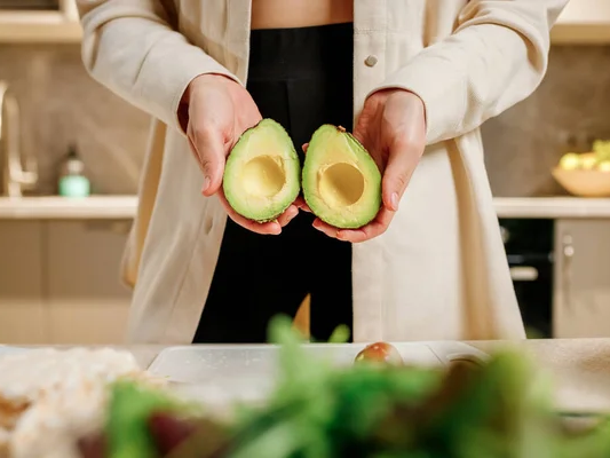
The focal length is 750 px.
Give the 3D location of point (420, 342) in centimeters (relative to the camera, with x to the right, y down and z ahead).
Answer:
(12, 12, 78)

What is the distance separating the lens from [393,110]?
82 cm

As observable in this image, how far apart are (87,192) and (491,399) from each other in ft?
7.43

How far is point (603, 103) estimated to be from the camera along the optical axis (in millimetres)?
2424

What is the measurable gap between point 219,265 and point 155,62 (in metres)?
0.28

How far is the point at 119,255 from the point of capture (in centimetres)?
198

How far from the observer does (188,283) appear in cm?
97

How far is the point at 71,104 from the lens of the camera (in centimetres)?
240

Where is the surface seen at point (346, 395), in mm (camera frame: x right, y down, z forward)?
(13, 53, 237)

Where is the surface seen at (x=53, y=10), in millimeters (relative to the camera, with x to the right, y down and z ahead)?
(-689, -597, 2053)

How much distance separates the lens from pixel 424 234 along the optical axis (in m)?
0.99

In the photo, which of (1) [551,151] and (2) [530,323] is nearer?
(2) [530,323]

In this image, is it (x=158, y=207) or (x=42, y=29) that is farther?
(x=42, y=29)

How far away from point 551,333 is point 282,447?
1.87 meters

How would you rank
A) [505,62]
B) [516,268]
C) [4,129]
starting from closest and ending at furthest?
[505,62]
[516,268]
[4,129]

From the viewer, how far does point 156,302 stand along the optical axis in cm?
101

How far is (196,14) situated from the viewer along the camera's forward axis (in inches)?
40.4

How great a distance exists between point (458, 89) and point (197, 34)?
38cm

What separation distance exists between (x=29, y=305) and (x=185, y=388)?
1.67 m

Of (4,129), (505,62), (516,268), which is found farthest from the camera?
(4,129)

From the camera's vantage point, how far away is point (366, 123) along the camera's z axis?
87cm

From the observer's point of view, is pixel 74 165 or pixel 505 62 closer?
pixel 505 62

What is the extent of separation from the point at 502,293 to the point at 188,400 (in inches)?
29.8
